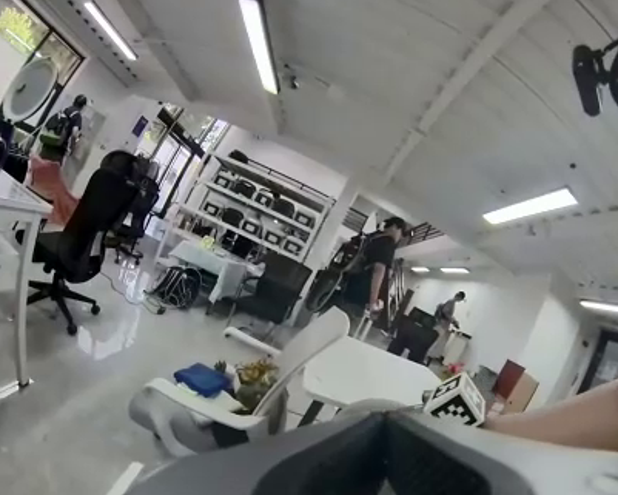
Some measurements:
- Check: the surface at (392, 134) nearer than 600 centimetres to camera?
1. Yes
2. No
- 1. Yes
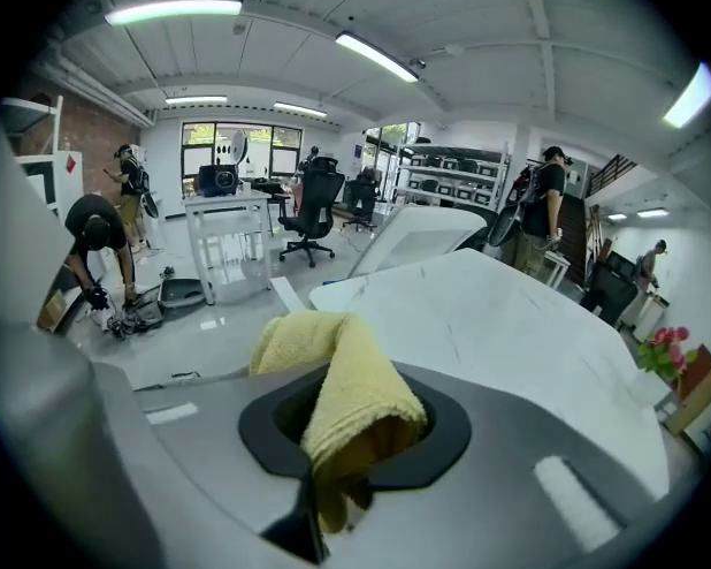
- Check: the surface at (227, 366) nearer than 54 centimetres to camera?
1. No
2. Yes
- 1. No
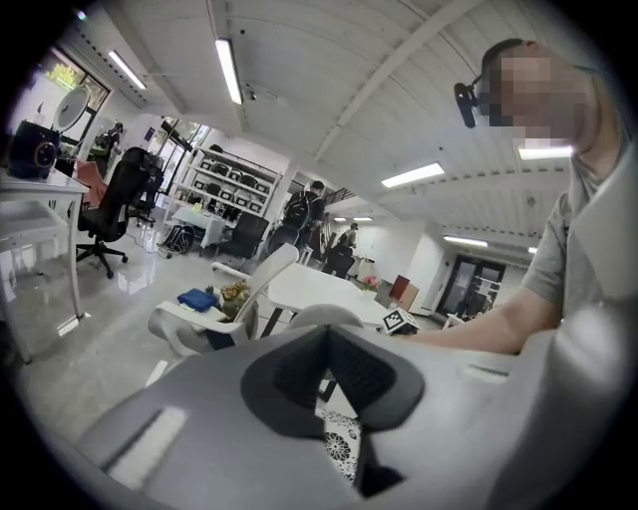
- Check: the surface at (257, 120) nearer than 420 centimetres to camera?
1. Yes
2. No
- 1. Yes
